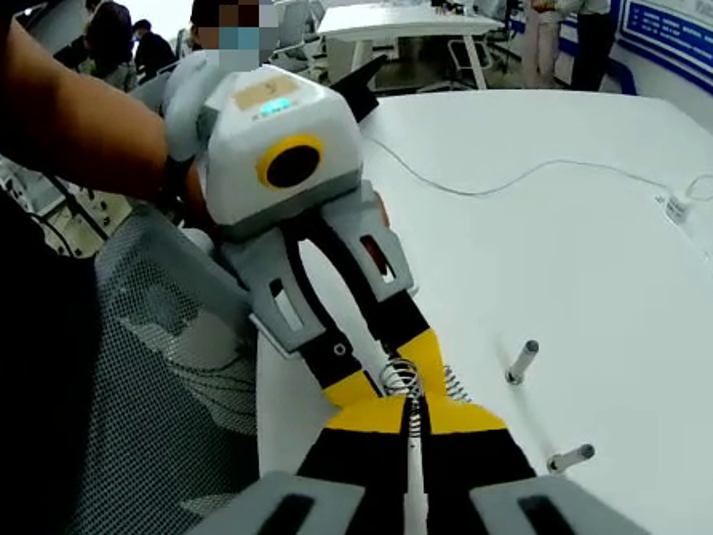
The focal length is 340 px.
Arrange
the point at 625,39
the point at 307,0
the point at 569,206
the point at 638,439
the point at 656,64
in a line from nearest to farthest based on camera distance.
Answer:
the point at 638,439 < the point at 569,206 < the point at 656,64 < the point at 625,39 < the point at 307,0

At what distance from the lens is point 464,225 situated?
15.39 inches

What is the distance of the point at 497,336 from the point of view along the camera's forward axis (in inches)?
11.35

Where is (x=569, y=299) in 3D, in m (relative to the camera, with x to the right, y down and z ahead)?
(0.217, 0.038, 0.297)

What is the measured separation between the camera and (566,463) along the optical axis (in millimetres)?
174

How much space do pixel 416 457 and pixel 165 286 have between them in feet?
0.858

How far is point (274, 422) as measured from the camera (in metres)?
0.267

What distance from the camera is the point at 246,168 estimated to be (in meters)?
0.117

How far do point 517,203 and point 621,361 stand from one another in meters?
0.248

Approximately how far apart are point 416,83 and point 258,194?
2808mm

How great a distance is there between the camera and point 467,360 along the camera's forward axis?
10.98 inches

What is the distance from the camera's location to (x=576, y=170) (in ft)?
1.441

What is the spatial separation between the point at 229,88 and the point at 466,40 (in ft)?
7.153

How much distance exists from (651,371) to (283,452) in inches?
13.53

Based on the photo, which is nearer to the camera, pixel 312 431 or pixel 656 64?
pixel 312 431

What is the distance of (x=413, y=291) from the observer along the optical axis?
0.165m

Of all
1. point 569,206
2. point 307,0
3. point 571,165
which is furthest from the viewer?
point 307,0

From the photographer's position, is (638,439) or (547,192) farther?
(547,192)

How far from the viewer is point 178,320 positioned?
0.288m

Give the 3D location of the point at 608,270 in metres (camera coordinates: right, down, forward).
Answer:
(0.284, 0.010, 0.308)

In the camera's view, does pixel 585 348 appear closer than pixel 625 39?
Yes

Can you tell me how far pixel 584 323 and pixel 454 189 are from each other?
0.828 ft

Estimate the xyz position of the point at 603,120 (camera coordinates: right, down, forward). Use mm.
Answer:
(550, -330, 558)
